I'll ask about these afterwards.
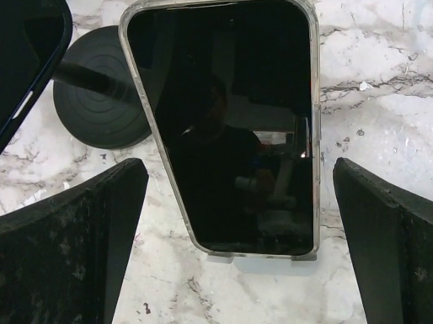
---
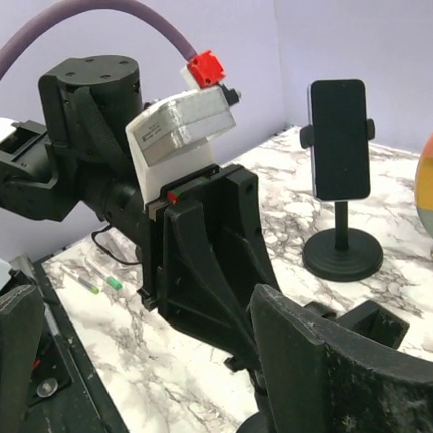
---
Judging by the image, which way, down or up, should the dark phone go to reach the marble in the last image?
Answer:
down
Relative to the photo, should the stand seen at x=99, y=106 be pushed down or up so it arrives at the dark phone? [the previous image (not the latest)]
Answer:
up
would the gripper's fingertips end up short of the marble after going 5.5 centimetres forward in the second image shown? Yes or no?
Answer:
Yes.
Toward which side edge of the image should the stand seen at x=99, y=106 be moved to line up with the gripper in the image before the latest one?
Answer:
right
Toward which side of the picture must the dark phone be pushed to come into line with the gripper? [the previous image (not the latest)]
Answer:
right
